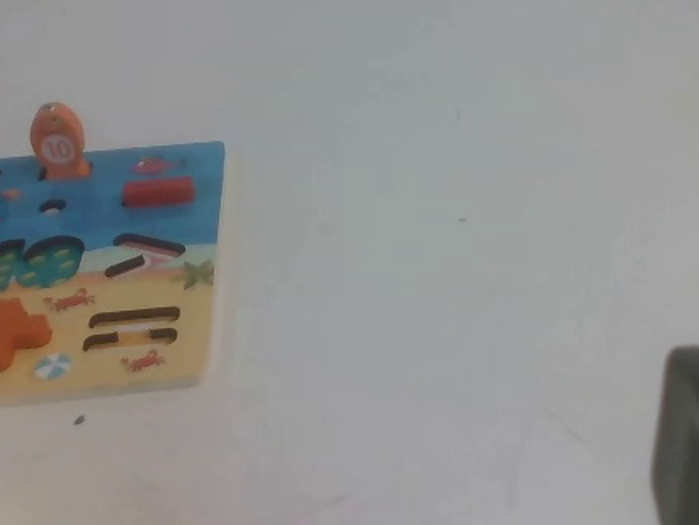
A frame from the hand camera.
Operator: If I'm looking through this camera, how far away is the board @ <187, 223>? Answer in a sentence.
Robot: Looking through the camera, the board @ <187, 223> is about 0.435 meters away.
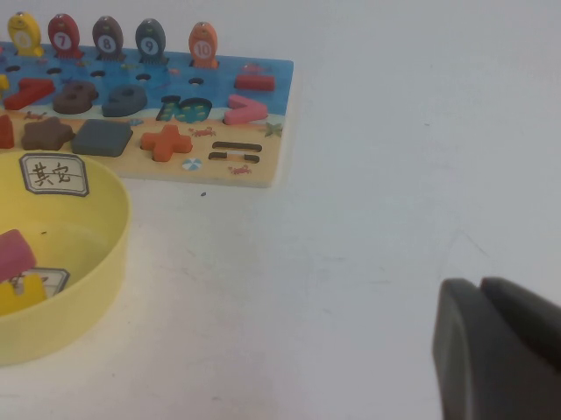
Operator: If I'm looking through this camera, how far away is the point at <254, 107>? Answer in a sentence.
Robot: Looking through the camera, the point at <254, 107> is about 0.409 meters away.
